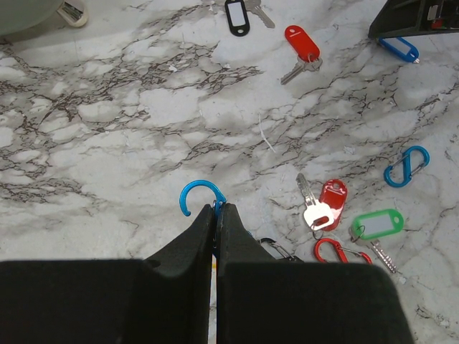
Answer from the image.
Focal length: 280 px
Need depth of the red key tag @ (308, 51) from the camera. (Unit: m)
Around 0.293 metres
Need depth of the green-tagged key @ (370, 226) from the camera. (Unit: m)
Around 0.248 metres
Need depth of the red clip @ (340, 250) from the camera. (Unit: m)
Around 0.239 metres
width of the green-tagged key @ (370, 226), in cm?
Around 2.2 centimetres
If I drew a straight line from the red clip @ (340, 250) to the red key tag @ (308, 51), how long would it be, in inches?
Around 7.9 inches
